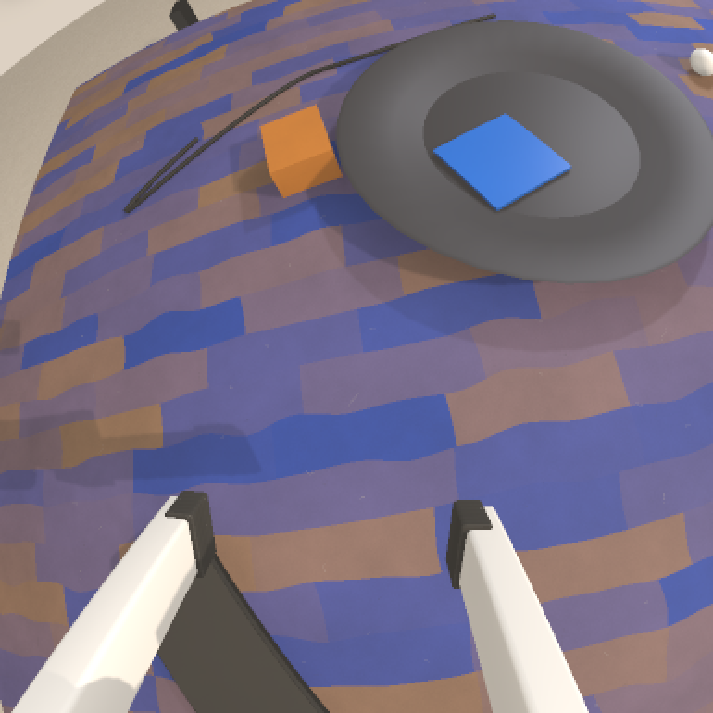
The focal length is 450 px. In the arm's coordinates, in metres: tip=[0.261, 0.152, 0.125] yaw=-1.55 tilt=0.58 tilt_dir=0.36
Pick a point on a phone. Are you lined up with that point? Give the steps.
Phone: pixel (239, 675)
Going straight down, the gripper lands at: (378, 524)
Error right in the picture ≈ -0.070 m
Error up in the picture ≈ -0.086 m
Picture right, in the arm's axes = (cos(yaw), sin(yaw)) = (cos(-1.55), sin(-1.55)) = (0.021, -1.000)
Picture up, in the arm's axes = (-sin(yaw), cos(yaw)) = (1.000, 0.021)
Move = error right × picture right + error up × picture up = -0.070 × (0.021, -1.000) + (-0.086) × (1.000, 0.021) = (-0.087, 0.068) m
Target = tip + move = (0.261, 0.152) + (-0.087, 0.068) = (0.174, 0.220) m
Length of the move = √((-0.087)² + 0.068²) = 0.110 m
Lined up (within 0.02 m)? 0.110 ≥ 0.02, so no
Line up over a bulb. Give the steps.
Bulb: pixel (706, 62)
Going straight down, the gripper lands at: (378, 524)
Error right in the picture ≈ 0.286 m
Error up in the picture ≈ 0.333 m
Picture right, in the arm's axes = (cos(yaw), sin(yaw)) = (cos(-1.55), sin(-1.55)) = (0.021, -1.000)
Picture up, in the arm's axes = (-sin(yaw), cos(yaw)) = (1.000, 0.021)
Move = error right × picture right + error up × picture up = 0.286 × (0.021, -1.000) + 0.333 × (1.000, 0.021) = (0.339, -0.279) m
Target = tip + move = (0.261, 0.152) + (0.339, -0.279) = (0.600, -0.127) m
Length of the move = √(0.339² + (-0.279)²) = 0.439 m
Lined up to begin with (within 0.02 m)? 0.439 ≥ 0.02, so no
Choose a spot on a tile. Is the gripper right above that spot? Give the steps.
Tile: pixel (502, 160)
Going straight down, the gripper lands at: (378, 524)
Error right in the picture ≈ 0.079 m
Error up in the picture ≈ 0.209 m
Picture right, in the arm's axes = (cos(yaw), sin(yaw)) = (cos(-1.55), sin(-1.55)) = (0.021, -1.000)
Picture up, in the arm's axes = (-sin(yaw), cos(yaw)) = (1.000, 0.021)
Move = error right × picture right + error up × picture up = 0.079 × (0.021, -1.000) + 0.209 × (1.000, 0.021) = (0.211, -0.075) m
Target = tip + move = (0.261, 0.152) + (0.211, -0.075) = (0.472, 0.077) m
Length of the move = √(0.211² + (-0.075)²) = 0.224 m
Lined up (within 0.02 m)? 0.224 ≥ 0.02, so no
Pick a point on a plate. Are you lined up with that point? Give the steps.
Plate: pixel (569, 104)
Going straight down, the gripper lands at: (378, 524)
Error right in the picture ≈ 0.140 m
Error up in the picture ≈ 0.271 m
Picture right, in the arm's axes = (cos(yaw), sin(yaw)) = (cos(-1.55), sin(-1.55)) = (0.021, -1.000)
Picture up, in the arm's axes = (-sin(yaw), cos(yaw)) = (1.000, 0.021)
Move = error right × picture right + error up × picture up = 0.140 × (0.021, -1.000) + 0.271 × (1.000, 0.021) = (0.274, -0.134) m
Target = tip + move = (0.261, 0.152) + (0.274, -0.134) = (0.535, 0.018) m
Length of the move = √(0.274² + (-0.134)²) = 0.305 m
Lined up (within 0.02 m)? 0.305 ≥ 0.02, so no
